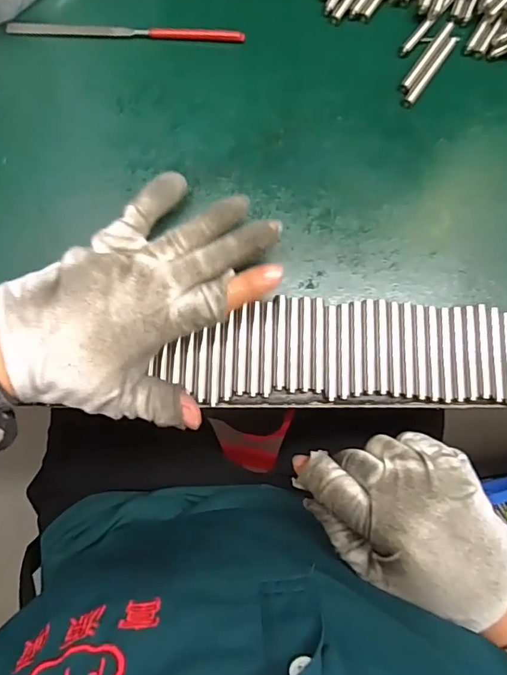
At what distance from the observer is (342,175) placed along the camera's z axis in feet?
1.033

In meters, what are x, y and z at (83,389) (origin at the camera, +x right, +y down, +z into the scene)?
(-0.084, 0.026, 0.232)

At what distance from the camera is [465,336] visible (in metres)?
0.300

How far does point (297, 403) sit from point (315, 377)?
47 millimetres

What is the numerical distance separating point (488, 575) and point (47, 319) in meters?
0.261

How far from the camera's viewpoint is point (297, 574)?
0.248 meters

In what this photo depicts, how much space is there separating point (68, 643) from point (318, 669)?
0.347 feet

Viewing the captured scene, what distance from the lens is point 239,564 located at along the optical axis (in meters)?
0.260

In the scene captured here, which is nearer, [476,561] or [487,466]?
[476,561]

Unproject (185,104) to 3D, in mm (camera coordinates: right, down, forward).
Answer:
(-46, -157, 314)

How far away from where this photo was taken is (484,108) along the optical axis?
12.96 inches

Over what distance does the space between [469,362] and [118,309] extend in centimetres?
21.3

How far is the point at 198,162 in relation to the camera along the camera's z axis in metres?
0.310

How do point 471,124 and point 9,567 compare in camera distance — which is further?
point 9,567

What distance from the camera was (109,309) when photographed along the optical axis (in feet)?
0.789

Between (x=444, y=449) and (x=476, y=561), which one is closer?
(x=476, y=561)

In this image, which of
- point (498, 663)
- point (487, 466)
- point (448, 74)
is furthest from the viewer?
point (487, 466)

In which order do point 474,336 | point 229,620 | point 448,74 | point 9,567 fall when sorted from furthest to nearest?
point 9,567 > point 448,74 > point 474,336 > point 229,620

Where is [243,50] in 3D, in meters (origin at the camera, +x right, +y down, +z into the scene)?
(-0.007, -0.199, 0.323)

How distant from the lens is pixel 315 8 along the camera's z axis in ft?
1.084

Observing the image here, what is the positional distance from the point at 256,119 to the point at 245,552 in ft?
0.899

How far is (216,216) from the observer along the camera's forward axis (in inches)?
10.67

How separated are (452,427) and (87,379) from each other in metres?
1.150
